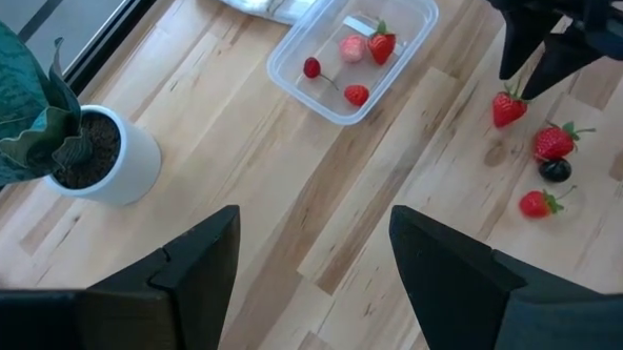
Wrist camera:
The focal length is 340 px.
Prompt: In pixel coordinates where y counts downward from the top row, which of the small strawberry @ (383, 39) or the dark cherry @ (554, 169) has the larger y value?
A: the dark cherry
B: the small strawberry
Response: A

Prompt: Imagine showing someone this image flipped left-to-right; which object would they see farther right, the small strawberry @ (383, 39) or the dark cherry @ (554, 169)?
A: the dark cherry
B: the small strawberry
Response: B

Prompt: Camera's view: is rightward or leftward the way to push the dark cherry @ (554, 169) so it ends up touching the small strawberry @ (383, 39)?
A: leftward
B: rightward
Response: A

